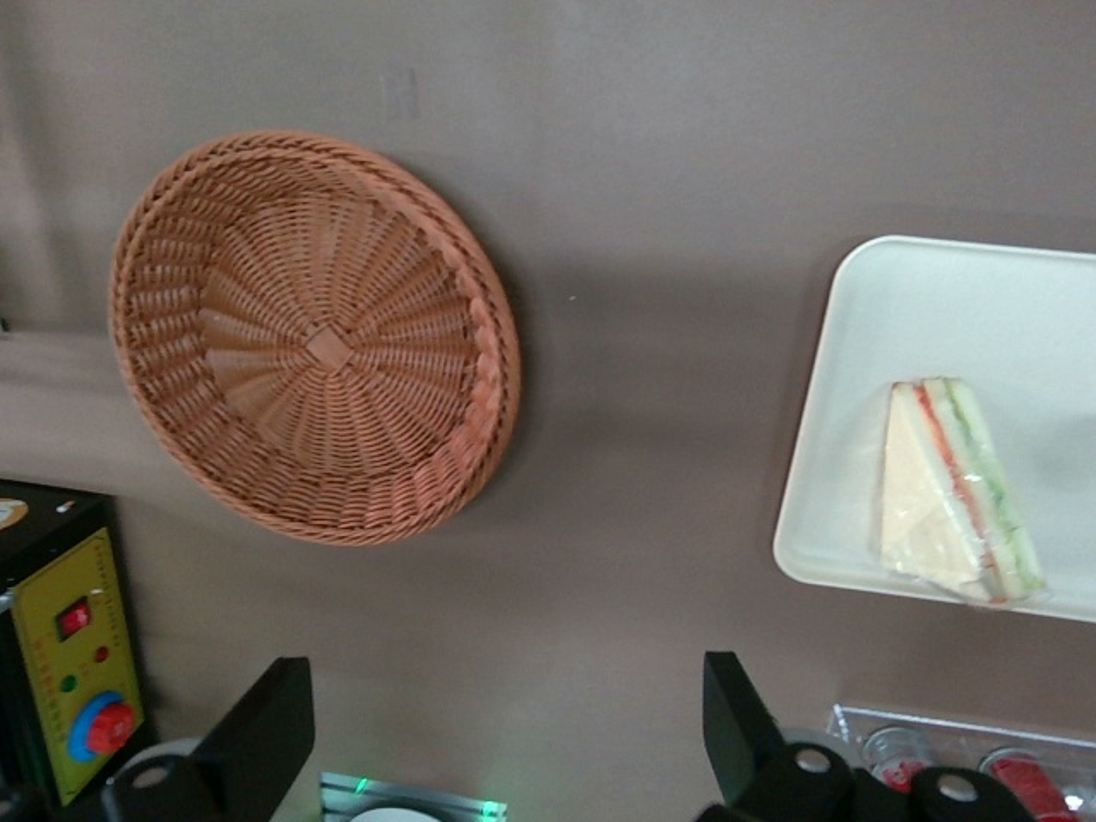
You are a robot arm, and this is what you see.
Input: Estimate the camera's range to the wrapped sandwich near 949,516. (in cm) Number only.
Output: 41.7
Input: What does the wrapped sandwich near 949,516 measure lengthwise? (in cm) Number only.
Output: 15.0
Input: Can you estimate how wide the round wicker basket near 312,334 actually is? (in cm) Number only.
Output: 29.3
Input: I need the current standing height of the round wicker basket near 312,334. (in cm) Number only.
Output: 6.0
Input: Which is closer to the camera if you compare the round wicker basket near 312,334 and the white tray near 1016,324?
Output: white tray
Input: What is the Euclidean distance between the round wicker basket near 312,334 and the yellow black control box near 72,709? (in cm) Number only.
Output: 39.1
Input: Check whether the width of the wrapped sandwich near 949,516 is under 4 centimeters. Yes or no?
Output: No.
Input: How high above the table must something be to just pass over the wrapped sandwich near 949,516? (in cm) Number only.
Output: 10.5
